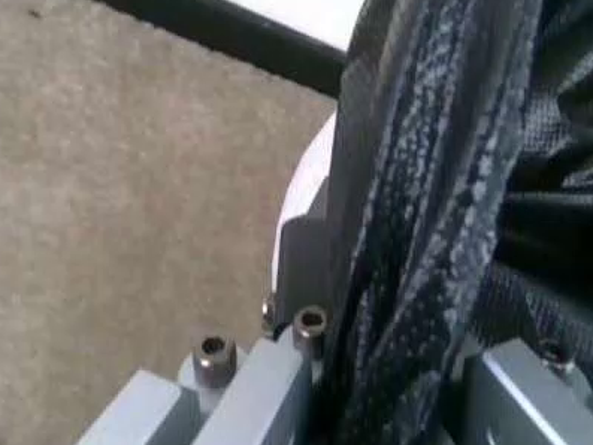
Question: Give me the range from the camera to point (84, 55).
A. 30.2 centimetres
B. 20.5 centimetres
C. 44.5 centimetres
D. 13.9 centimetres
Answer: C

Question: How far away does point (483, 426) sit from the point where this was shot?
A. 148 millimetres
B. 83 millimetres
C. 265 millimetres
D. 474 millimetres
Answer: B

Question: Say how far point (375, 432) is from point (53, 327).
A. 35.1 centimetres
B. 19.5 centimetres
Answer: A

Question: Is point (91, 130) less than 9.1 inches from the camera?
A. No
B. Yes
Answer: A

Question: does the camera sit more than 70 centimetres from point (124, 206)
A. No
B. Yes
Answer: A

